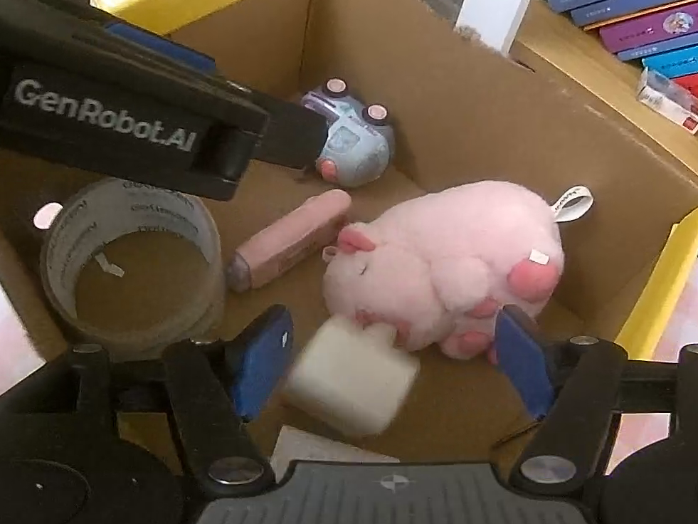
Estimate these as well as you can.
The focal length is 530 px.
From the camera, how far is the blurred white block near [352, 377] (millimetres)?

In this image, the depth of the blurred white block near [352, 377] is roughly 188 millimetres.

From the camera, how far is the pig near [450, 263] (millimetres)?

In this image, the depth of the pig near [450, 263] is roughly 215 millimetres.

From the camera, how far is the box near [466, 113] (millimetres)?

In this image, the depth of the box near [466, 113] is roughly 261 millimetres.

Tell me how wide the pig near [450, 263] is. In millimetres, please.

The pig near [450, 263] is approximately 105 millimetres in width.

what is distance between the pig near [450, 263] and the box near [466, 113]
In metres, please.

The box near [466, 113] lies at a distance from the pig near [450, 263] of about 0.083 metres.

